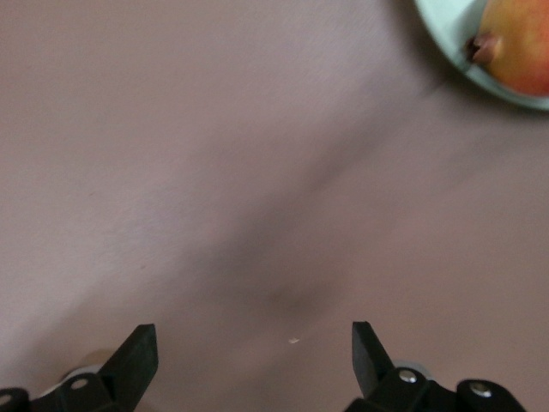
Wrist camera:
Q1. Is a small leftward camera yaw a good way to centre the fruit at pixel <509, 45>?
[A] no
[B] yes
A1. [A] no

Q2. Counting everything to the gripper's left as seen by the camera, is the fruit at pixel <509, 45> one of the things counted?
[A] no
[B] yes
A2. [A] no

